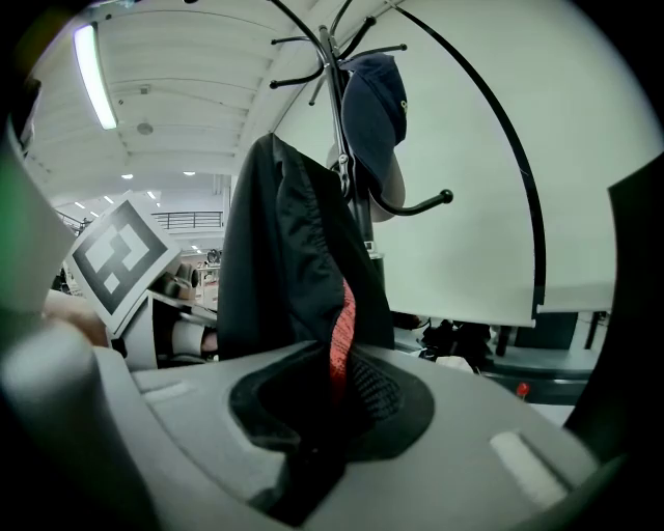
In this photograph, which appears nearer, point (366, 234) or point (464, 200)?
point (366, 234)

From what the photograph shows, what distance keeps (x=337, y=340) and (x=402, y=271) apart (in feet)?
1.68

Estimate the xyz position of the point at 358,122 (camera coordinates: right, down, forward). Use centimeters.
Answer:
(2.5, -14.4, 12.7)

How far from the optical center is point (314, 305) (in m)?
0.11

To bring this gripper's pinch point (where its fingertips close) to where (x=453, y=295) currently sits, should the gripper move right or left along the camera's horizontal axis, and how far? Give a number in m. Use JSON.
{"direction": "right", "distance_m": 0.375}

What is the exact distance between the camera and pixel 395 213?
0.644ft

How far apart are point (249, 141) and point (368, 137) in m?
2.37

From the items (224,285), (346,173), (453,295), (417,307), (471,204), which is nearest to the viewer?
(224,285)

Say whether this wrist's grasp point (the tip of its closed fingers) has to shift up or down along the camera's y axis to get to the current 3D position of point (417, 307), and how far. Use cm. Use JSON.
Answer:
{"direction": "down", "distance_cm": 9.9}

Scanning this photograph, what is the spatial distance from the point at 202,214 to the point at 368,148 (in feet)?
25.21

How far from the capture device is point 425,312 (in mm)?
479

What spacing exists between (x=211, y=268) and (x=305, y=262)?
3.16m

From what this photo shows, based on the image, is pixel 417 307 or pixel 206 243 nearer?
pixel 417 307

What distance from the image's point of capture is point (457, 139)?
333mm

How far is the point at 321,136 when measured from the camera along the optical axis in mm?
844

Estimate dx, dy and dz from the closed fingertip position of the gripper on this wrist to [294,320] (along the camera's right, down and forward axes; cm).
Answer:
(-2.2, -1.2, 0.2)

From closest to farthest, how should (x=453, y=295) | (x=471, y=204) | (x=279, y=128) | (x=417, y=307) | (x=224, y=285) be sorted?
1. (x=224, y=285)
2. (x=471, y=204)
3. (x=453, y=295)
4. (x=417, y=307)
5. (x=279, y=128)

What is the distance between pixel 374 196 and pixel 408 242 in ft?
1.27

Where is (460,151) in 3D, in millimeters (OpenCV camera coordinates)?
(385, -342, 338)

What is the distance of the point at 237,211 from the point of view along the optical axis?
104 millimetres

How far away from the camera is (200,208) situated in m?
5.04

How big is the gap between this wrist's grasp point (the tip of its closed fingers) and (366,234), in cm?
13.3

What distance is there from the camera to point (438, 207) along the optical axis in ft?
1.39

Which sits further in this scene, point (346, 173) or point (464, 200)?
point (464, 200)

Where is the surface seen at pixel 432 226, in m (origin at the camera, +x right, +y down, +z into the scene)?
(0.315, -0.120, 0.447)

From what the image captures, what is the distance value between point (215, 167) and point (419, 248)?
324.1cm

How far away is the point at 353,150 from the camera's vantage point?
0.445 feet
